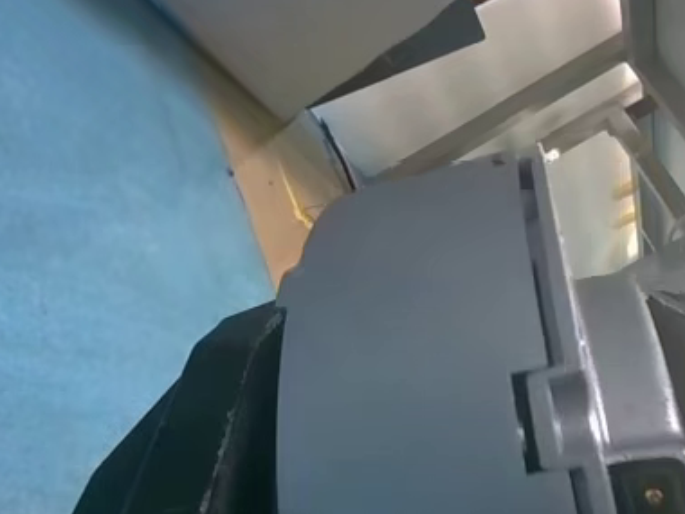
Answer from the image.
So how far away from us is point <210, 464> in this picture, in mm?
About 66 mm from the camera.
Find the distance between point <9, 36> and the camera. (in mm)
That's 379 mm.
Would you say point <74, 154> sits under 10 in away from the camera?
No
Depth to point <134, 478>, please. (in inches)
2.6 in.
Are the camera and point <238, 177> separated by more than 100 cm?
No
